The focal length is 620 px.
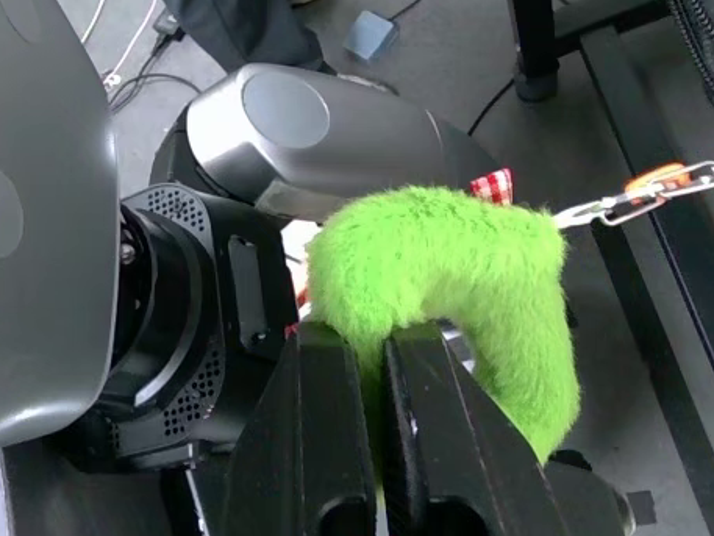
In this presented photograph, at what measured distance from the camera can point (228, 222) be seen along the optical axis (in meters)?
0.197

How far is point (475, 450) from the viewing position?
69 mm

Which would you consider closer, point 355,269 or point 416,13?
point 355,269

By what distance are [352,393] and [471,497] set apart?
0.061 feet

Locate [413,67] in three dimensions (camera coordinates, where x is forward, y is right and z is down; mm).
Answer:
(1024, 90, -327)

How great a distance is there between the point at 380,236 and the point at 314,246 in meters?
0.014

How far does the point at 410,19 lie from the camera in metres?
1.054

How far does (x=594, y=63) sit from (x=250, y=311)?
771mm

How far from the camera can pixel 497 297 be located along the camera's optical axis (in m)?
0.106

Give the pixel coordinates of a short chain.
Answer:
(656, 194)

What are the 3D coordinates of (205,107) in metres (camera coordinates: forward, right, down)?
(0.297, -0.074, -0.079)

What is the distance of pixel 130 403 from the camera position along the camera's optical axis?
16.5 cm

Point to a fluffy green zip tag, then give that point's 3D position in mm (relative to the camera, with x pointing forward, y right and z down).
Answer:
(460,280), at (101, 16, 2)

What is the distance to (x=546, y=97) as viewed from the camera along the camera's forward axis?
0.909 meters

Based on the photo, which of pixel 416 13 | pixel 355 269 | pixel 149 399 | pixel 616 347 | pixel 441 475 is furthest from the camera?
pixel 416 13

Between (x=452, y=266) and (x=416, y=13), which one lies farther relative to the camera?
(x=416, y=13)

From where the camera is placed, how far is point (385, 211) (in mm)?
100

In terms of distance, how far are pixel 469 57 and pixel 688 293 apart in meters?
0.498

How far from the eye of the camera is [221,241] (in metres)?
0.186
